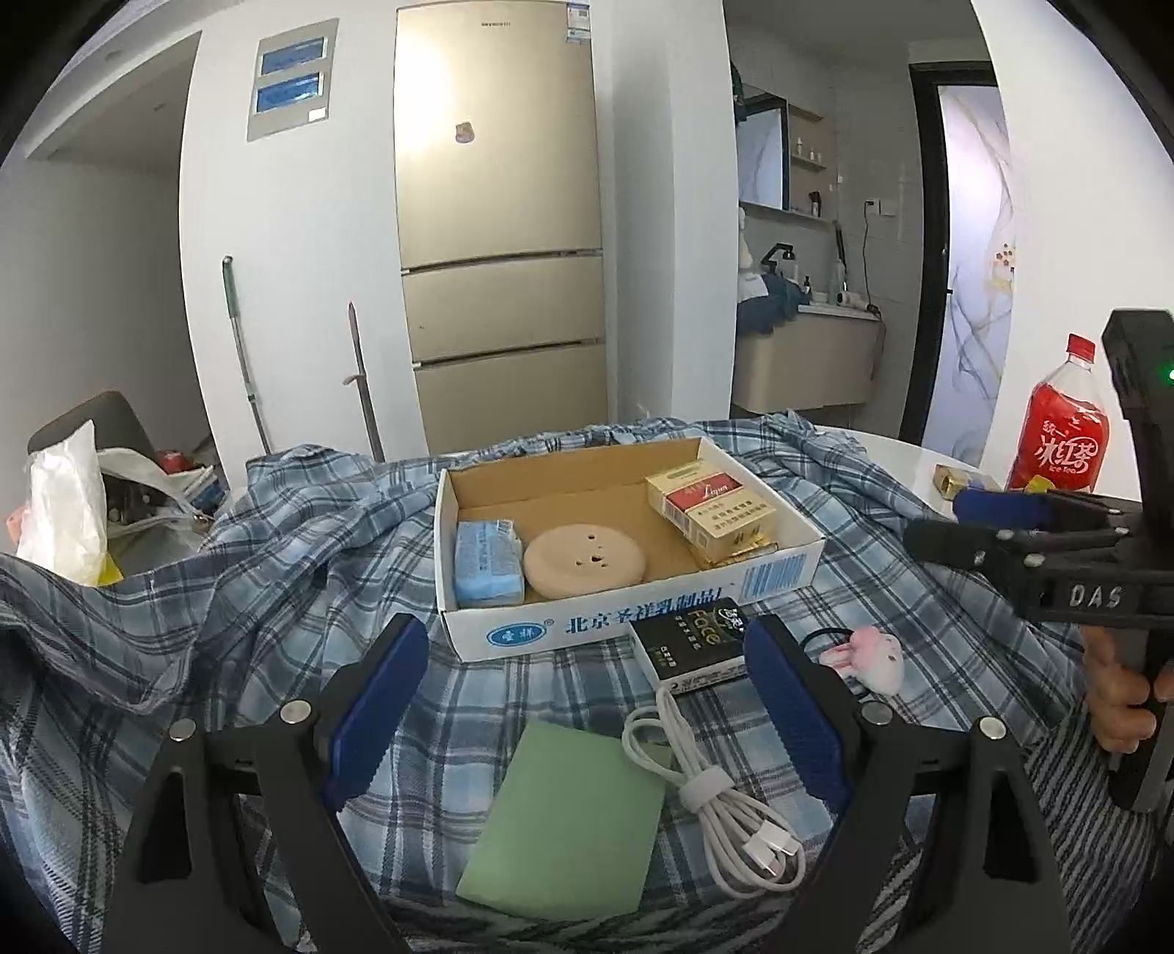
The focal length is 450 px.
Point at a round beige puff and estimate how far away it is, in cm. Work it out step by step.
Pixel: (577, 558)
Opposite edges: (523, 569), (640, 547)
Apparent size = √((640 − 523)² + (569 − 547)²) = 119 px
True size ≈ 8.0 cm
Distance from the camera = focal length × true size / apparent size = 450 × 8.0 / 119 = 30.3 cm
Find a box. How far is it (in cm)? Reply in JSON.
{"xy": [593, 485], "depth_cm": 40.6}
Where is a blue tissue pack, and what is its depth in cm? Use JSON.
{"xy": [486, 564], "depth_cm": 27.4}
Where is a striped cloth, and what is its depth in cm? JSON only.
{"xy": [295, 581], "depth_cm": 26.5}
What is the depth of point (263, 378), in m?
1.313
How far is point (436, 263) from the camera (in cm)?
95.4
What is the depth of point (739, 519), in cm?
28.7
